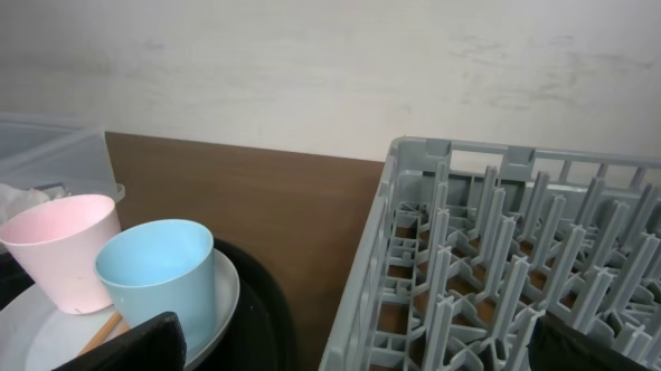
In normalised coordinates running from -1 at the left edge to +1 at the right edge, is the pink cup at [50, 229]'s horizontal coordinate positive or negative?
Negative.
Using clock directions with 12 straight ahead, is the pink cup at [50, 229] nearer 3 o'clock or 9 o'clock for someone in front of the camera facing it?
3 o'clock.
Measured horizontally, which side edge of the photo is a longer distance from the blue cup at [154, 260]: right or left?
Right.
